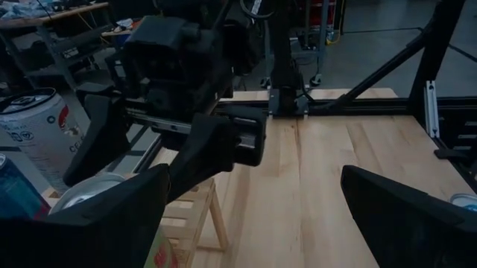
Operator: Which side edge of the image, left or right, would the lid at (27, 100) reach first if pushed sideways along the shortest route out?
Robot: Left.
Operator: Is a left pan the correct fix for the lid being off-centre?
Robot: Yes.
